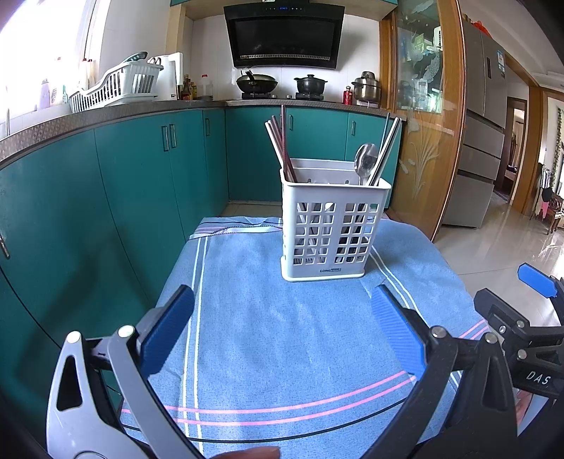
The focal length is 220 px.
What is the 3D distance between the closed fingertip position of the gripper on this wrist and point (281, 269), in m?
0.217

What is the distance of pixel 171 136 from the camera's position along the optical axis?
72.4cm

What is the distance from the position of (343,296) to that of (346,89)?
1822 mm

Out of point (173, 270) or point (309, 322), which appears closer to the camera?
point (309, 322)

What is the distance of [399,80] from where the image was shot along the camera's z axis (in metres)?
1.252

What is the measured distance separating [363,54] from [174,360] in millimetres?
2221

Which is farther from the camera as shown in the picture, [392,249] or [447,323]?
[392,249]

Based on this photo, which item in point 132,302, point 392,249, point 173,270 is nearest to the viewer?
point 173,270

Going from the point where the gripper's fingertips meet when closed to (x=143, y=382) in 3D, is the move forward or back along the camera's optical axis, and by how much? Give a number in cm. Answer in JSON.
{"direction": "back", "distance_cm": 9.0}

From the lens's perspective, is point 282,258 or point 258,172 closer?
point 282,258

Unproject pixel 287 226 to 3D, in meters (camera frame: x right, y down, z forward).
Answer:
(0.007, 0.003, 0.278)

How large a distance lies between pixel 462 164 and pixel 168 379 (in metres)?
1.908

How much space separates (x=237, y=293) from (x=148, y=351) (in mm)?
244

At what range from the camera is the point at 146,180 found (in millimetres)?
607

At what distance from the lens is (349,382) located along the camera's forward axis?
18.3 cm

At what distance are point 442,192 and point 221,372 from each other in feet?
3.907

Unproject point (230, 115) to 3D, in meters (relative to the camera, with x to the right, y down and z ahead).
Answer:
(-0.351, -0.730, 1.302)

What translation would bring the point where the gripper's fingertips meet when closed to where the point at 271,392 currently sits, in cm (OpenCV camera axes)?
(-1.1, 13.9, 4.4)

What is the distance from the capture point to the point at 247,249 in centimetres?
38.1

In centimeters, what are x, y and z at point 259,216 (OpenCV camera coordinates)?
(-15.4, -5.4, 145.6)

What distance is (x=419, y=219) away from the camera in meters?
1.141

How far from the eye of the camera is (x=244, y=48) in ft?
4.349

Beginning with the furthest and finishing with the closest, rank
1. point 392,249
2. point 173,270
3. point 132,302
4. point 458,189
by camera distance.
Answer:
point 458,189
point 132,302
point 392,249
point 173,270

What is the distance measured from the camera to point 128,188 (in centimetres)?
51.9

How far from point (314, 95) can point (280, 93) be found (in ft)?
1.267

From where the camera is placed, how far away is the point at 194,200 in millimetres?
1005

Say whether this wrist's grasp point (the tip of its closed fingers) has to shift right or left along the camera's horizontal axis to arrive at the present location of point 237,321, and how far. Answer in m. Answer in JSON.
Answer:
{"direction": "left", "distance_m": 0.058}
